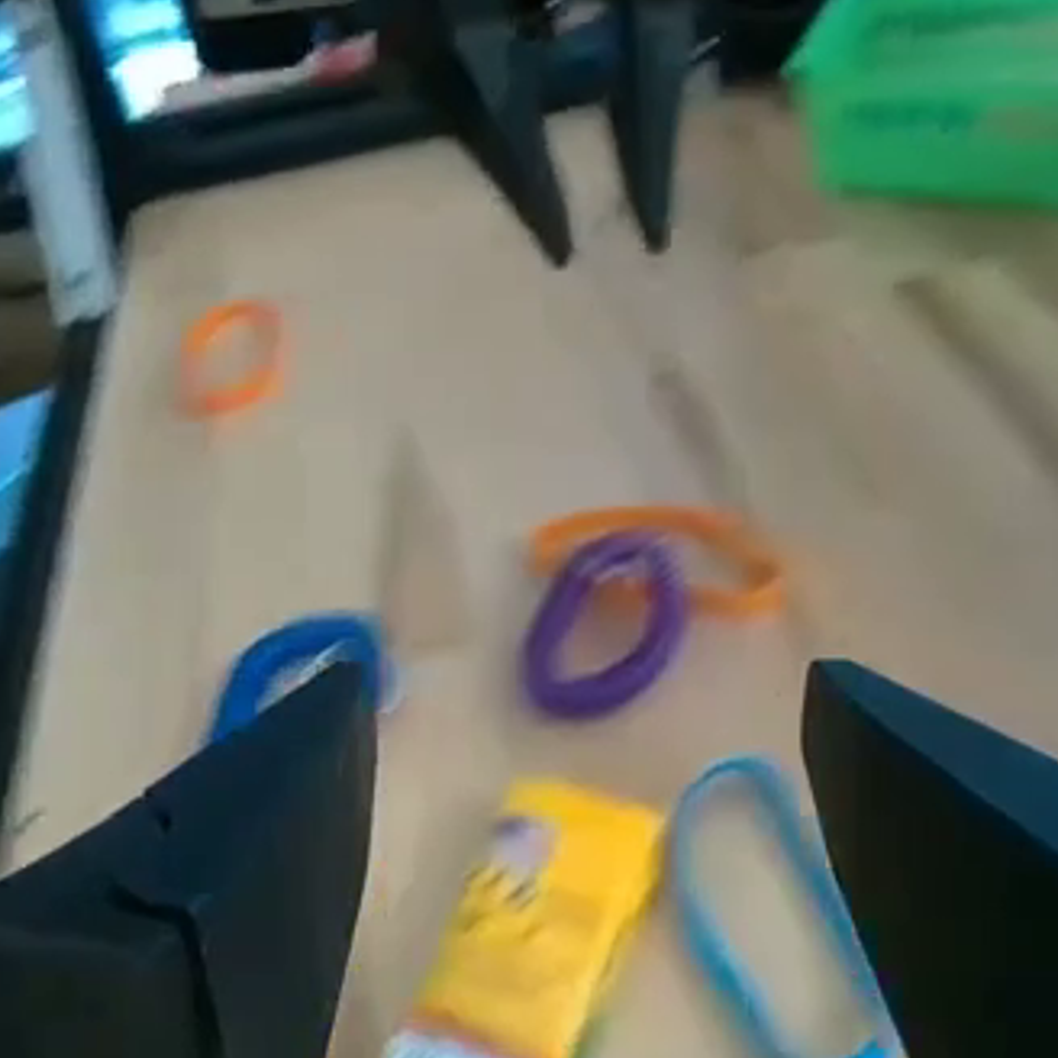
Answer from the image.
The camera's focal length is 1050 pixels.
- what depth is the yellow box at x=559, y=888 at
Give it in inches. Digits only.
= 9
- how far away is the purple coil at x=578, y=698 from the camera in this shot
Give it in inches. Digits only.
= 11
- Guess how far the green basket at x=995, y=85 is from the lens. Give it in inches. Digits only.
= 16
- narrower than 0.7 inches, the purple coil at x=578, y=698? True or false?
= false
